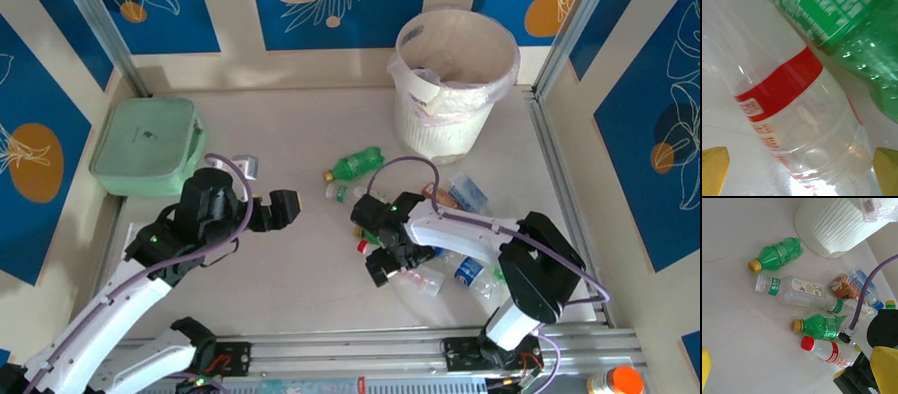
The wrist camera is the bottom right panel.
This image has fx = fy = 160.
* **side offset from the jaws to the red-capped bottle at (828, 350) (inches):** right: 3
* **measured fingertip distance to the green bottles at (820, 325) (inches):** 11
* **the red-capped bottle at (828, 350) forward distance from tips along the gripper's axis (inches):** 8
